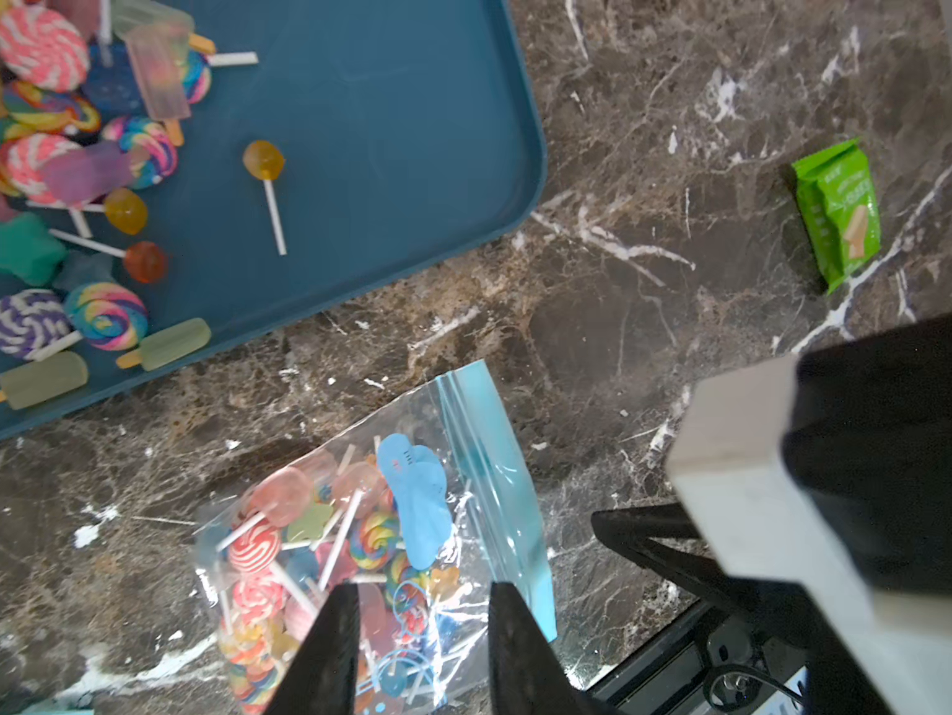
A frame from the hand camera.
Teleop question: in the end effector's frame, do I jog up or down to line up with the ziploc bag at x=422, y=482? down
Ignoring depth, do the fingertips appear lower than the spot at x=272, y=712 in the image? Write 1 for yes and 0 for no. 0
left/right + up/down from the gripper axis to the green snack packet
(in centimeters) right: 25.1; up: 6.7
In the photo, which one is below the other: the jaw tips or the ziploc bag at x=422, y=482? the jaw tips
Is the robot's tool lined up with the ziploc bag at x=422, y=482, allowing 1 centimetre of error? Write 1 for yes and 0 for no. 0
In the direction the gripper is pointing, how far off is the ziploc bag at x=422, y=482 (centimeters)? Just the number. 8.1
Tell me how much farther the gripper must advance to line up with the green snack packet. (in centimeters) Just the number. 20.9
